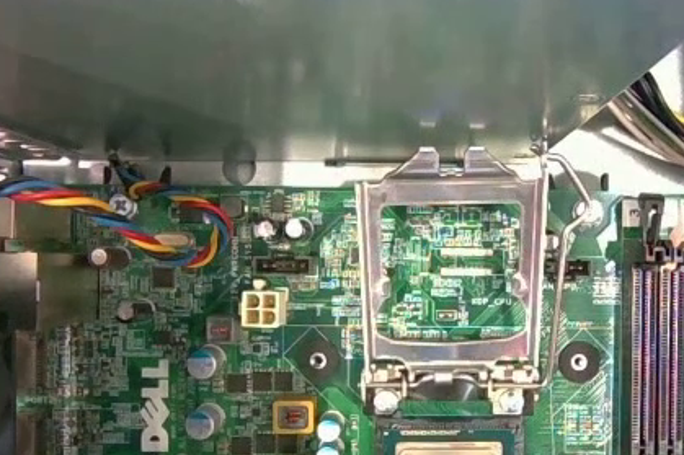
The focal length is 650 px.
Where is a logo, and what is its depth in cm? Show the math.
Location: (155, 413)
Edges: (155, 367), (155, 450)
Span in pixels = 450 - 367 = 83 px
True span ~ 2.4 cm
Distance from the camera = focal length * true span / span in pixels = 650 * 2.4 / 83 = 18.8 cm
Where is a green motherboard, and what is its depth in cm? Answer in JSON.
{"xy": [229, 405], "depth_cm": 18.6}
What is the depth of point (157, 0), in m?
0.08
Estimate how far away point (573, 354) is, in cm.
18.9
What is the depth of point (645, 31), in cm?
8.6
